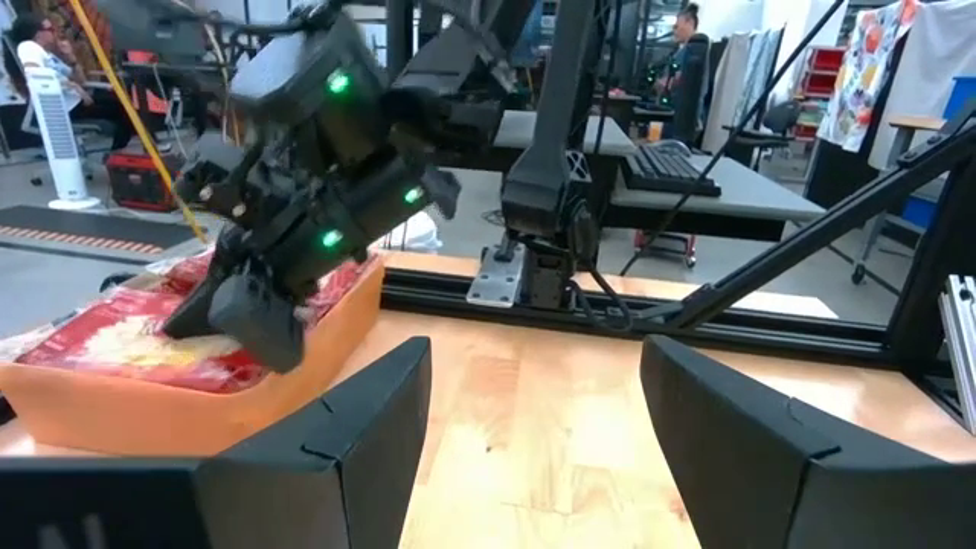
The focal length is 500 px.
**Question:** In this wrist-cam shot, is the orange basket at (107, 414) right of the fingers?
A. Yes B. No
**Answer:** B

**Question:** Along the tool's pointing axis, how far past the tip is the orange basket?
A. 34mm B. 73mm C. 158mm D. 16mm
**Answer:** C

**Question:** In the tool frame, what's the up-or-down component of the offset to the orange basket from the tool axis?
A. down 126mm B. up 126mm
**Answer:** A

